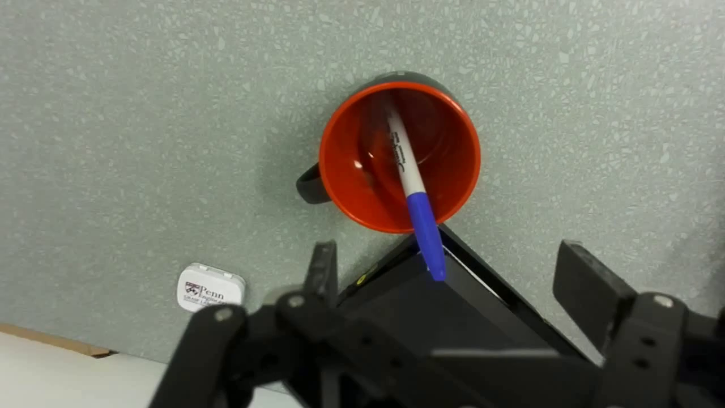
how far apart the surface at (x=433, y=108) and the surface at (x=24, y=290)
Options: 75 centimetres | 44 centimetres

44 centimetres

In this picture, how far from the camera is the surface at (x=552, y=330)?
Options: 35 centimetres | 61 centimetres

35 centimetres

Checking: how far is the surface at (x=370, y=273) from the surface at (x=552, y=330)?
Options: 11 centimetres | 16 centimetres | 7 centimetres

16 centimetres

am i right that the surface at (x=318, y=360) is further from camera than the surface at (x=491, y=296)
Options: Yes | No

No

How far is the surface at (x=24, y=290) from where the picture was taken?
Options: 42 centimetres | 90 centimetres | 409 centimetres | 192 centimetres

42 centimetres

How much more distant than the surface at (x=442, y=369) is the surface at (x=370, y=273)?
Options: 45 centimetres | 74 centimetres | 16 centimetres | 27 centimetres

27 centimetres

Less than 50 centimetres from the camera: is that where the surface at (x=433, y=108) is?
Options: No | Yes

Yes

